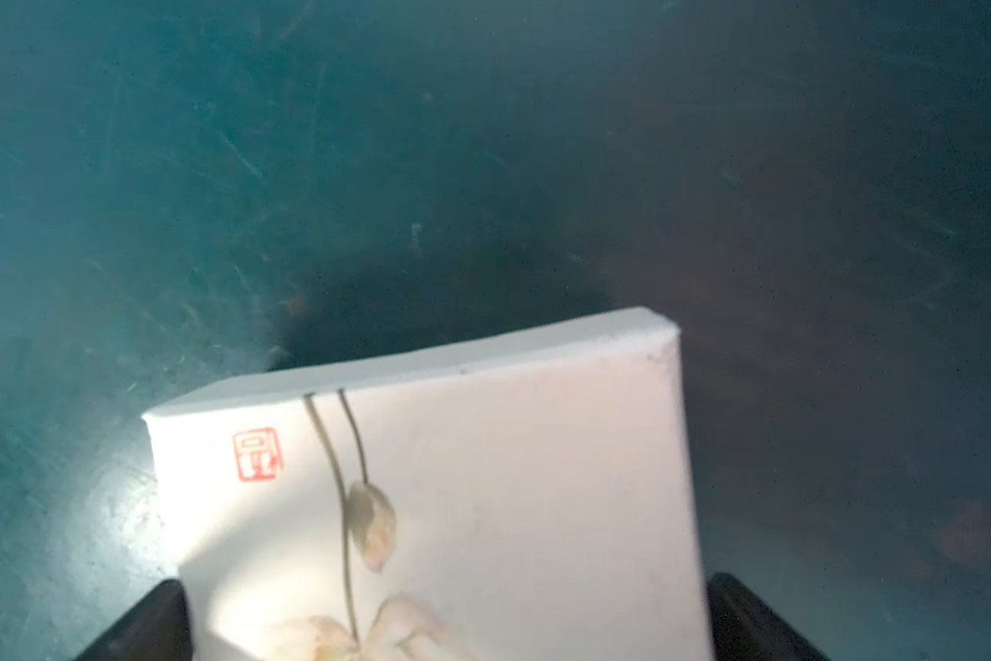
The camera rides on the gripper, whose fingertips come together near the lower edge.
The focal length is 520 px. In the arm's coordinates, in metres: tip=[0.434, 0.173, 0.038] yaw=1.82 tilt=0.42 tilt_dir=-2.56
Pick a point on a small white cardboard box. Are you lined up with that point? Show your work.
Small white cardboard box: pixel (498, 542)
Going straight down, the gripper lands at: (458, 631)
Error right in the image: about 0.007 m
Error up in the image: about 0.025 m
Image right, in the arm's axes = (cos(yaw), sin(yaw)) = (cos(1.82), sin(1.82)) = (-0.247, 0.969)
Image up, in the arm's axes = (-sin(yaw), cos(yaw)) = (-0.969, -0.247)
Move = error right * image right + error up * image up = 0.007 * (-0.247, 0.969) + 0.025 * (-0.969, -0.247) = (-0.026, 0.001) m
Target = tip + move = (0.434, 0.173) + (-0.026, 0.001) = (0.408, 0.174) m
Length of the move = sqrt((-0.026)^2 + 0.001^2) = 0.026 m
Lined up (within 0.02 m)? 0.026 >= 0.02, so no
